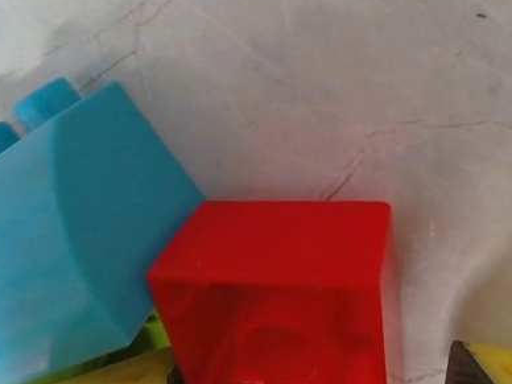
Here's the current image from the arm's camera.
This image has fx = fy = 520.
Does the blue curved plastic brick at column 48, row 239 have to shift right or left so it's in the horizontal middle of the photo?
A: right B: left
A
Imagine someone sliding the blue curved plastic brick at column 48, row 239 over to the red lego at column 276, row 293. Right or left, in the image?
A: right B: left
A
